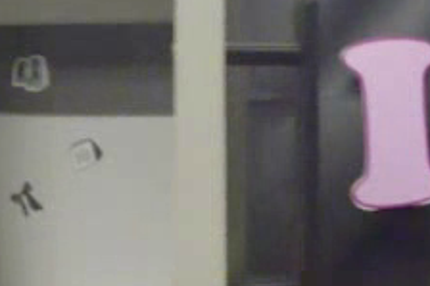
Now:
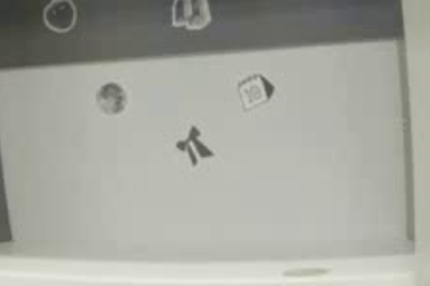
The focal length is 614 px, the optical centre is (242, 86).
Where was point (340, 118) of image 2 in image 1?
[158, 184]
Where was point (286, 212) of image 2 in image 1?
[105, 267]
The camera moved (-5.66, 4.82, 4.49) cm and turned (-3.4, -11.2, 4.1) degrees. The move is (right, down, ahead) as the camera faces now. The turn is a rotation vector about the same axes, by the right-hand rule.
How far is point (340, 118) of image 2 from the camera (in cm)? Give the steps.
In image 1: (158, 184)
Lens distortion: too large to triangulate
Estimated depth ≈ 64.7 cm
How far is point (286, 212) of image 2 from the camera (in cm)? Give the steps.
In image 1: (105, 267)
Lens distortion: too large to triangulate
Estimated depth ≈ 66.2 cm
